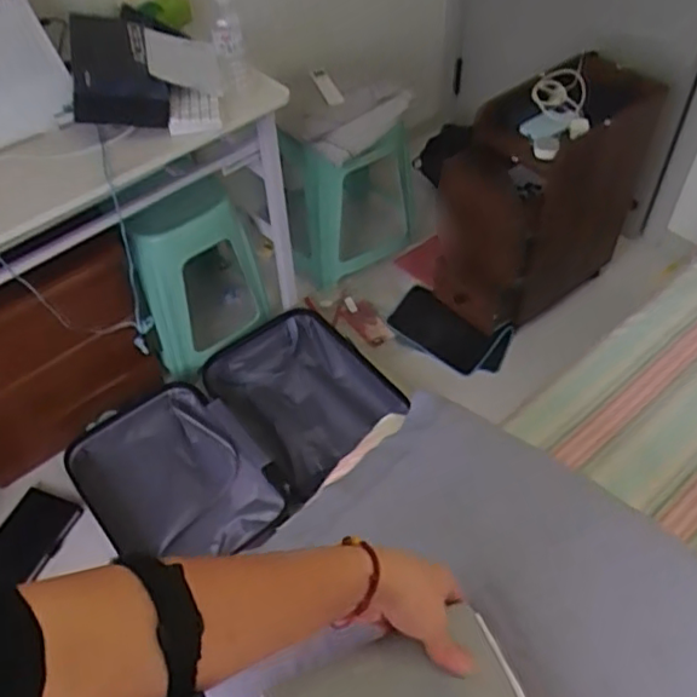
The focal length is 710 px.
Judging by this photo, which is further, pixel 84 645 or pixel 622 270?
pixel 622 270

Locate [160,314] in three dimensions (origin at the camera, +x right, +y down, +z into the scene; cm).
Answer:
(-45.5, -8.3, 171.8)

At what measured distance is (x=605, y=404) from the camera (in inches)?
46.26

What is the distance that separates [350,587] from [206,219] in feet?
4.108

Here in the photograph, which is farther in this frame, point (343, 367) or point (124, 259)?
point (343, 367)

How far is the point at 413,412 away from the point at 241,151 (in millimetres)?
848

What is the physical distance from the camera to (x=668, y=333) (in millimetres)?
1261

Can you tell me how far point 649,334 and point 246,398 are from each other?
0.989m

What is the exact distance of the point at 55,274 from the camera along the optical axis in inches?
55.88

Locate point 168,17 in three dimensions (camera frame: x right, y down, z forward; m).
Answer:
(-0.380, -0.701, 1.505)

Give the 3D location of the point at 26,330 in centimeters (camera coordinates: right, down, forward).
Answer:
(-61.9, -3.4, 136.5)

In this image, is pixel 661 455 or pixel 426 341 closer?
pixel 661 455

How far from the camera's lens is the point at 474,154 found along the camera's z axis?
5.650ft

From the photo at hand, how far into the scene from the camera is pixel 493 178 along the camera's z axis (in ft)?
5.771

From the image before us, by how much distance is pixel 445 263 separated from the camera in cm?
187.0

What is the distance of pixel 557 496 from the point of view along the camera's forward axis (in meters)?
0.741

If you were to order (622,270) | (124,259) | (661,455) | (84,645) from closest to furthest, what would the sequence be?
(84,645) < (661,455) < (124,259) < (622,270)

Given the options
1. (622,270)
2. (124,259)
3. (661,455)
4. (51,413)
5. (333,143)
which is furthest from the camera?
(622,270)

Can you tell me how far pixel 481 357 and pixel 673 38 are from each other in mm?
924

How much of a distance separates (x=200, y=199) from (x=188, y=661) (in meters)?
1.273

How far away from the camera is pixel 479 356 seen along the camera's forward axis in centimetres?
188.4

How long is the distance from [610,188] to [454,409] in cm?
113.1

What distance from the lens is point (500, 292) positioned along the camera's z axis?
1.815m
